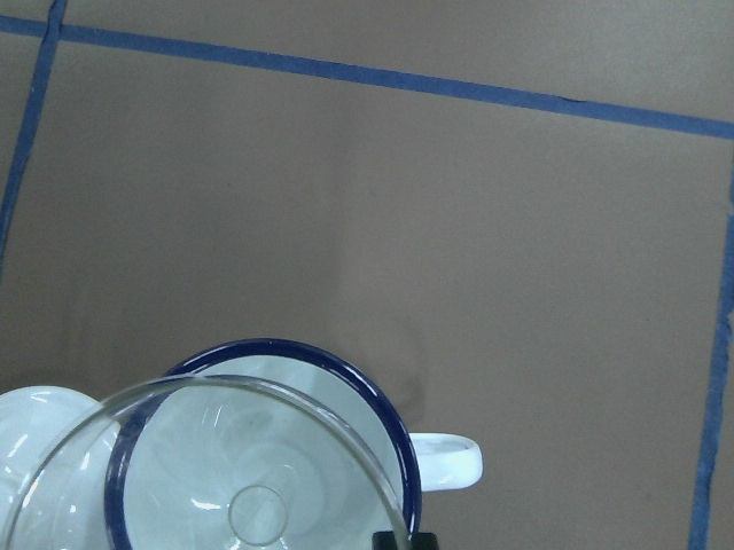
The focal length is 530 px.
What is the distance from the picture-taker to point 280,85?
0.997 feet

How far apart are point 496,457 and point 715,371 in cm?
12.5

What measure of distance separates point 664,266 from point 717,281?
0.029 m

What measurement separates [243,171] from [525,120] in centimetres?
16.1

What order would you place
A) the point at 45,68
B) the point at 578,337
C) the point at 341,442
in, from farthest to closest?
the point at 45,68, the point at 578,337, the point at 341,442

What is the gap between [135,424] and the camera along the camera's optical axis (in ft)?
0.651

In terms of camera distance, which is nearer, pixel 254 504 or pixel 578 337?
pixel 254 504

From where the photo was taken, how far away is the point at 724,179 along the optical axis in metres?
0.292

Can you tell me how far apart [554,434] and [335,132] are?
0.667 feet

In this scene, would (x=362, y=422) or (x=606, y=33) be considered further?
(x=606, y=33)

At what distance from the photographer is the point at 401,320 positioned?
28.9 centimetres

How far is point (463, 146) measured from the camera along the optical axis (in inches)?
11.71

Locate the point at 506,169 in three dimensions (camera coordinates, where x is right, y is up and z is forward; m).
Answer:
(0.077, 0.060, 0.296)

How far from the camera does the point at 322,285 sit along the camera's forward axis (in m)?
0.292

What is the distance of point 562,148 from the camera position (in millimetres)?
296

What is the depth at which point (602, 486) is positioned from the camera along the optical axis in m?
0.278

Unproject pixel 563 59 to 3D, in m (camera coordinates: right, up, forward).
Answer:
(0.111, 0.124, 0.301)

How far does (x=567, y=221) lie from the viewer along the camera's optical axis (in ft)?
0.957

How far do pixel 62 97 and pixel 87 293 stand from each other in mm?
115

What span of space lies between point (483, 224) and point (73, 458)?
22.0 cm

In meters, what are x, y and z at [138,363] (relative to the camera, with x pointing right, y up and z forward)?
(-0.125, -0.047, 0.291)

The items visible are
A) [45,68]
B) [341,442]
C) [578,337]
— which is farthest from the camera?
[45,68]

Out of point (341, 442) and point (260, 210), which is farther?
point (260, 210)
